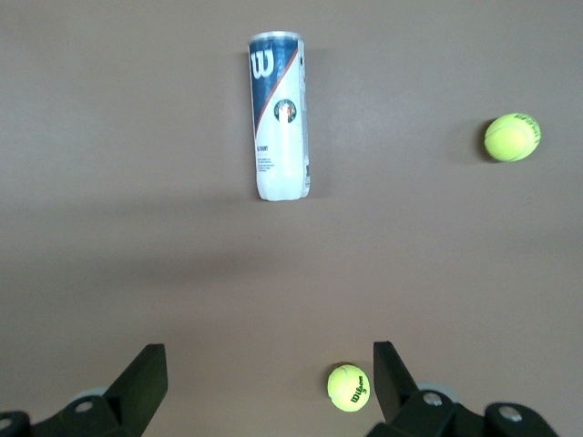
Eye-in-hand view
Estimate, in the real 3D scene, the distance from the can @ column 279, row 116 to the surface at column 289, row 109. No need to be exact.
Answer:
15 millimeters
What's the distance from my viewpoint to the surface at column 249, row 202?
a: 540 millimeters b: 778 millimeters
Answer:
a
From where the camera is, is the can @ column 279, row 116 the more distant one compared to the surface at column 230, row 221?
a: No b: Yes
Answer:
a
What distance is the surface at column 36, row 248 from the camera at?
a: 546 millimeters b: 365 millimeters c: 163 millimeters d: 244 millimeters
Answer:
a
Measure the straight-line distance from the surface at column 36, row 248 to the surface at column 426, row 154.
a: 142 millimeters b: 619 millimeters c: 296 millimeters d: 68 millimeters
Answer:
b
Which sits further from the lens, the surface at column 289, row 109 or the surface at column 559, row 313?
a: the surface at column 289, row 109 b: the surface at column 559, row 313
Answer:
b
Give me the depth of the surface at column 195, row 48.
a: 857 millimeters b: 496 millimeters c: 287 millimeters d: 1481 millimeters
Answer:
b
